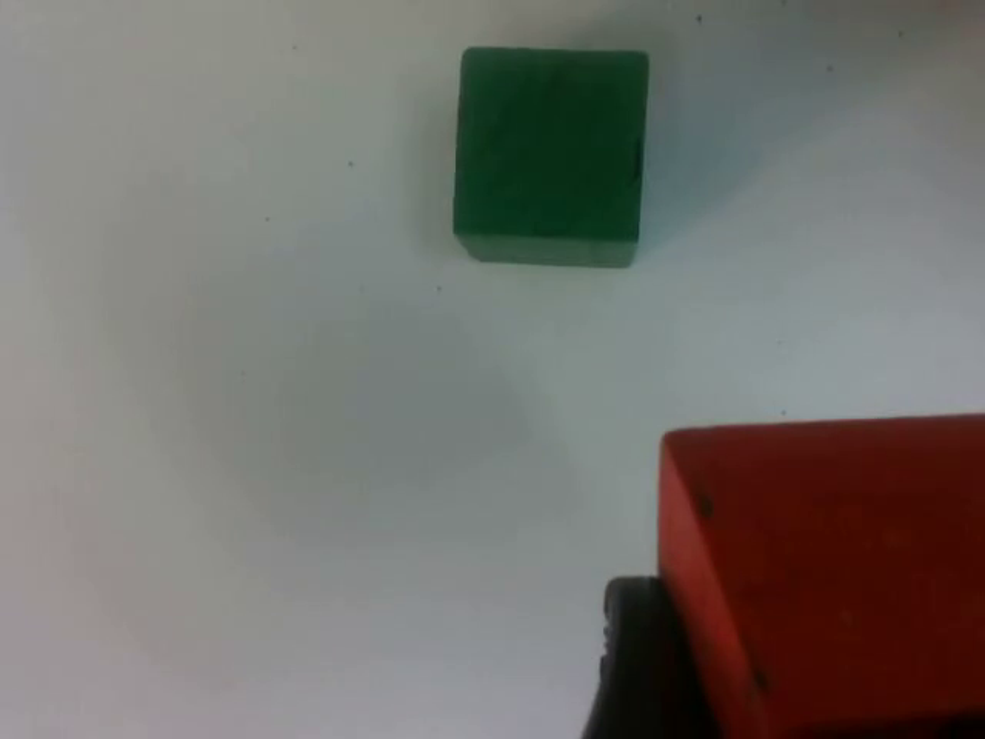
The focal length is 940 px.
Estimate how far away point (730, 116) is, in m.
0.290
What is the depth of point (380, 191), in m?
0.301
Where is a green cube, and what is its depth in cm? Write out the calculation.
Location: (551, 122)
Opposite edges: (458, 151), (642, 160)
Span in pixels = sqrt((642 - 458)^2 + (160 - 151)^2) = 184 px
Actual span ≈ 4.8 cm
Depth = focal length * actual span / span in pixels = 940 * 4.8 / 184 = 24.5 cm
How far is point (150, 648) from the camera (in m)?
0.304
